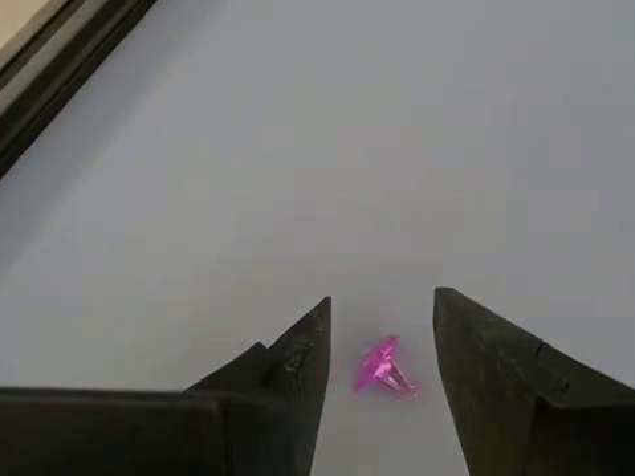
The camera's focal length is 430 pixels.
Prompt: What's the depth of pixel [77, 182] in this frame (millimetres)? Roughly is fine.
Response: Around 174 millimetres.

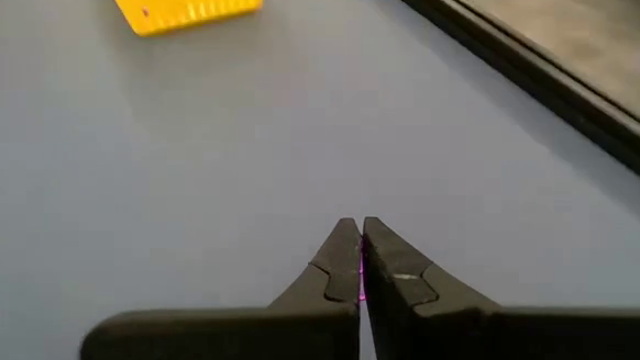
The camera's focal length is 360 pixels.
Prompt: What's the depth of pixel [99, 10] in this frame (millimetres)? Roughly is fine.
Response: Around 261 millimetres.

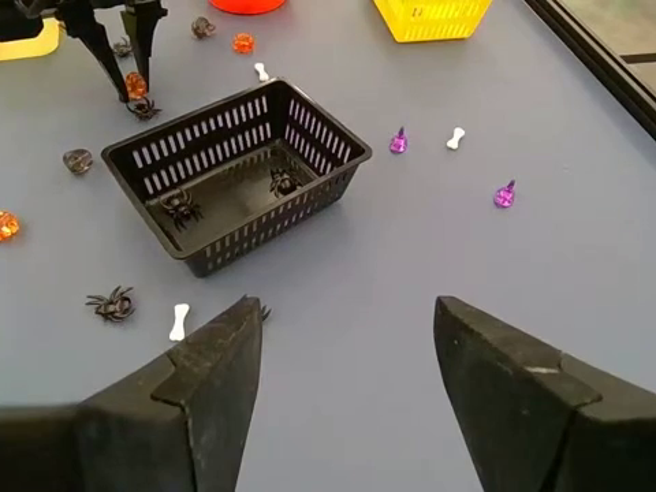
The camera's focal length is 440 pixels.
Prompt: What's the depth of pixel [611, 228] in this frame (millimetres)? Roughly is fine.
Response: Around 359 millimetres.

